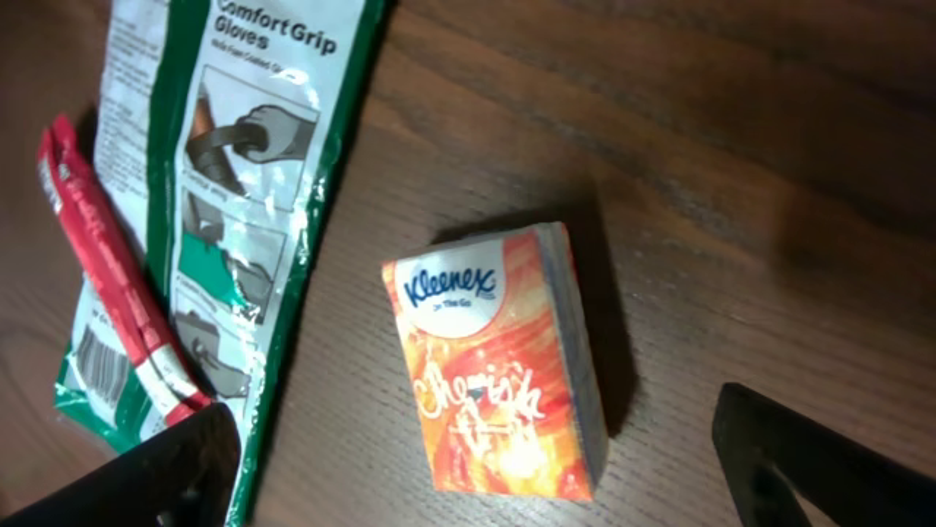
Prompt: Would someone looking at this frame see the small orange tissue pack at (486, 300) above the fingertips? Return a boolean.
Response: True.

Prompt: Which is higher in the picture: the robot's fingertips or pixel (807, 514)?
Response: In the picture, the robot's fingertips appear higher than pixel (807, 514).

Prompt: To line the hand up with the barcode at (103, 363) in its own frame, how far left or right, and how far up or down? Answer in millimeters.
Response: Move 180 millimeters to the left and 72 millimeters down.

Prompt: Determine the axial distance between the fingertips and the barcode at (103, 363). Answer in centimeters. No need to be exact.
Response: 12 centimeters or so.

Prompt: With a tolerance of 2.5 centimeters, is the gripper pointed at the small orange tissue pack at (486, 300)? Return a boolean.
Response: True

